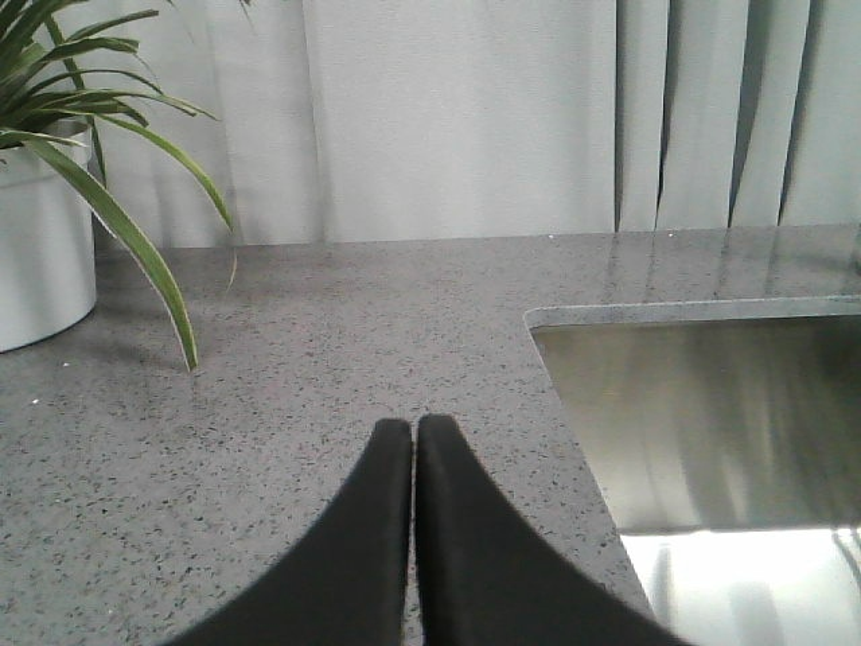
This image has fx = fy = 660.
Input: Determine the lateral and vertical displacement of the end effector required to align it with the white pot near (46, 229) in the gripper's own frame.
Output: left: 233 mm, then down: 50 mm
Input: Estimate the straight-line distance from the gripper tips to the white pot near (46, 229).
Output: 400 mm
